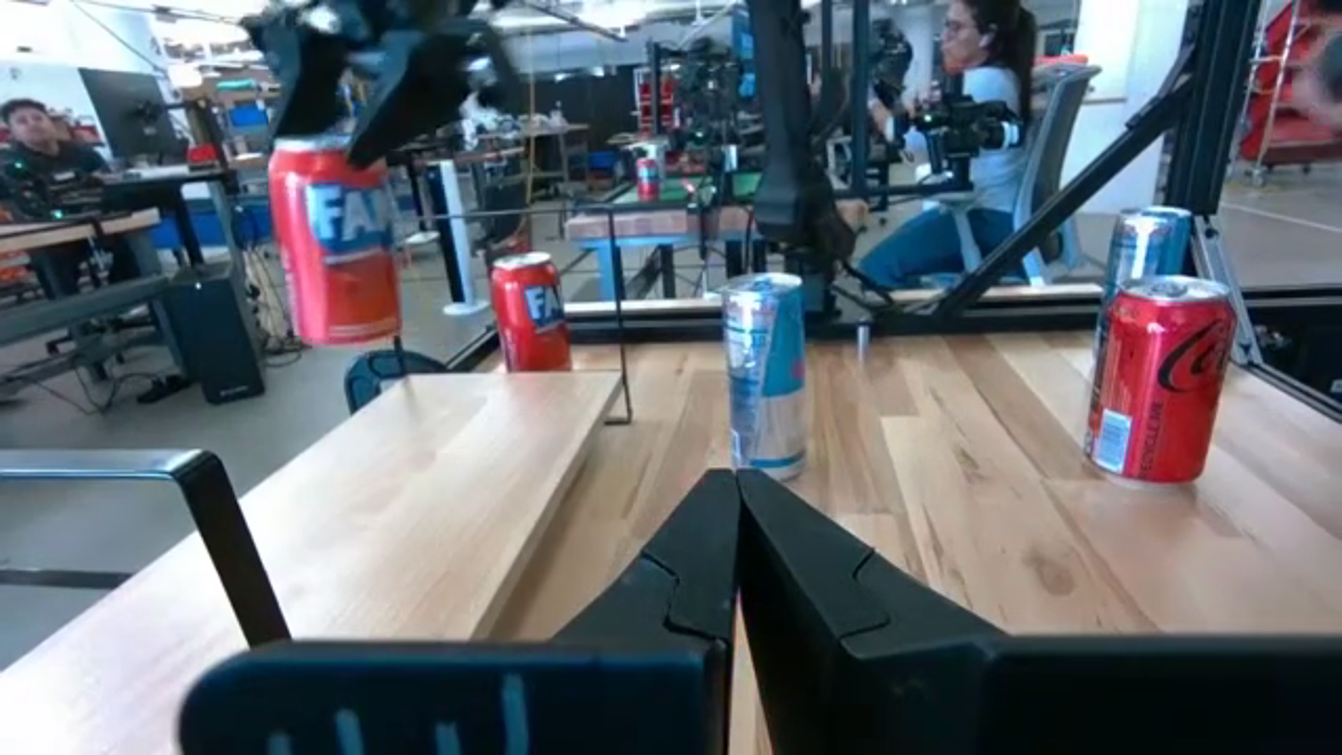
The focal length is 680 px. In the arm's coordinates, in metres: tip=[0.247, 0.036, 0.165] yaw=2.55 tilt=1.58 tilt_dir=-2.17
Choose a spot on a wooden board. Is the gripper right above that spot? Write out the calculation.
Wooden board: at (399, 521)
Spot straight below the gripper: below the image
Error right in the image ≈ -0.173 m
Error up in the image ≈ 0.228 m
Image right, in the arm's axes = (cos(yaw), sin(yaw)) = (cos(2.55), sin(2.55)) = (-0.830, 0.558)
Image up, in the arm's axes = (-sin(yaw), cos(yaw)) = (-0.558, -0.830)
Move = error right × image right + error up × image up = -0.173 × (-0.830, 0.558) + 0.228 × (-0.558, -0.830) = (0.016, -0.286) m
Target = tip + move = (0.247, 0.036) + (0.016, -0.286) = (0.263, -0.250) m
Length of the move = √(0.016² + (-0.286)²) = 0.286 m
Lined up (within 0.02 m)? 0.286 ≥ 0.02, so no
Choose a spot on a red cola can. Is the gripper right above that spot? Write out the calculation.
Red cola can: at (1162, 357)
Spot straight below the gripper: below the image
Error right in the image ≈ 0.264 m
Error up in the image ≈ 0.274 m
Image right, in the arm's axes = (cos(yaw), sin(yaw)) = (cos(2.55), sin(2.55)) = (-0.830, 0.558)
Image up, in the arm's axes = (-sin(yaw), cos(yaw)) = (-0.558, -0.830)
Move = error right × image right + error up × image up = 0.264 × (-0.830, 0.558) + 0.274 × (-0.558, -0.830) = (-0.372, -0.080) m
Target = tip + move = (0.247, 0.036) + (-0.372, -0.080) = (-0.125, -0.044) m
Length of the move = √((-0.372)² + (-0.080)²) = 0.381 m
Lined up (within 0.02 m)? 0.381 ≥ 0.02, so no
